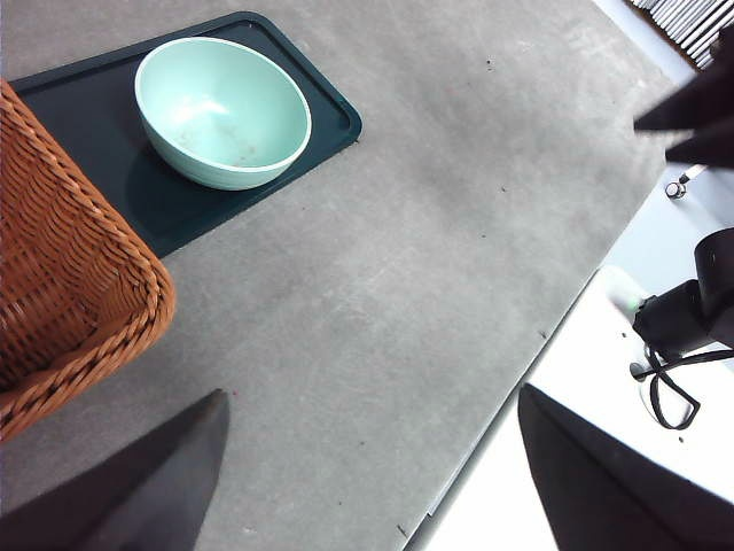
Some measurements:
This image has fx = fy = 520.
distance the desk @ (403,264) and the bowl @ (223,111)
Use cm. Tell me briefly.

roughly 19.3 centimetres

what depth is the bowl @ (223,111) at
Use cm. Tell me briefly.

Maybe 42.4 centimetres.

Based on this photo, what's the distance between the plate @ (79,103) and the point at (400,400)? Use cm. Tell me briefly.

approx 32.1 centimetres

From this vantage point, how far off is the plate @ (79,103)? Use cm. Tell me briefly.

38.4 centimetres from the camera.

